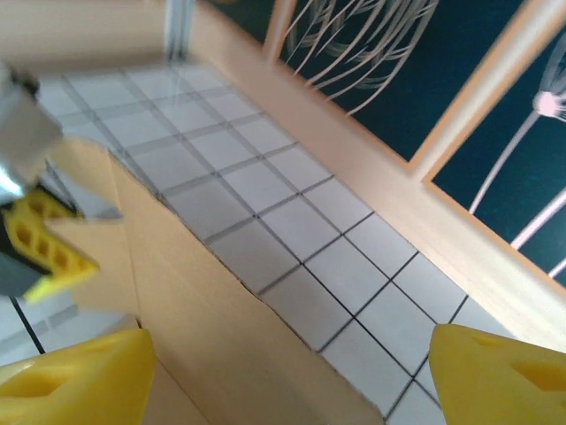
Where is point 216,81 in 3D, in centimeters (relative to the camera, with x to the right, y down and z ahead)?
(-14.3, -28.9, 74.6)

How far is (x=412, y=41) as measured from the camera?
473mm

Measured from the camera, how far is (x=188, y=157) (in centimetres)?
56.4

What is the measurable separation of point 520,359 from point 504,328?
1.844 feet

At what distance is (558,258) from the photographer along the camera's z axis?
44.8 centimetres

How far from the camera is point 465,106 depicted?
45.8 centimetres

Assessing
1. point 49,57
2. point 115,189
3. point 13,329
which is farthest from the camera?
point 49,57

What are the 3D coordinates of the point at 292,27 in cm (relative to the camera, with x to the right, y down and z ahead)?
(1.6, -32.4, 59.5)

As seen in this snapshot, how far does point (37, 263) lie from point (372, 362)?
373 millimetres

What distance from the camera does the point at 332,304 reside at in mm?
463

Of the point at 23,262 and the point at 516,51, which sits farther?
the point at 516,51

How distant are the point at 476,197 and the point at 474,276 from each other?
0.425 feet

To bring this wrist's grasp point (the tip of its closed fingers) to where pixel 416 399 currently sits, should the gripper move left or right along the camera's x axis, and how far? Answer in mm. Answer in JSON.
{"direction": "right", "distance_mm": 157}

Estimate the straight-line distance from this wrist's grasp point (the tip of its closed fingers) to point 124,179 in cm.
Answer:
11.3

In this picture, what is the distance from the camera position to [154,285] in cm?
21.9

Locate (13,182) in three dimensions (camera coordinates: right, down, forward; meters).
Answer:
(-0.107, -0.013, 0.138)

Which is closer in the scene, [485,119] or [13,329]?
[13,329]

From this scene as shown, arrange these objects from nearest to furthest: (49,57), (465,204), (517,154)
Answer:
(517,154) → (465,204) → (49,57)

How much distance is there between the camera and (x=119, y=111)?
1.925 ft

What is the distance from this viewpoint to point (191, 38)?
786 millimetres

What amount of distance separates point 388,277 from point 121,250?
413 mm

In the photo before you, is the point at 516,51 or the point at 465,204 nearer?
the point at 516,51

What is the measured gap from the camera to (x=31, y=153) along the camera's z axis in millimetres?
140

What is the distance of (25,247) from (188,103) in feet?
1.748

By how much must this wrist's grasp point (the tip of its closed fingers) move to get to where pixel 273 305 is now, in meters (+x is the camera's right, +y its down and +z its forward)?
(-0.013, 0.077, 0.342)

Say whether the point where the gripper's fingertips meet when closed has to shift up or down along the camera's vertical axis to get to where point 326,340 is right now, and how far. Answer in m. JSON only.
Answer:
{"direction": "down", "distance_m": 0.117}

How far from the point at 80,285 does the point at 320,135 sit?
0.483 m
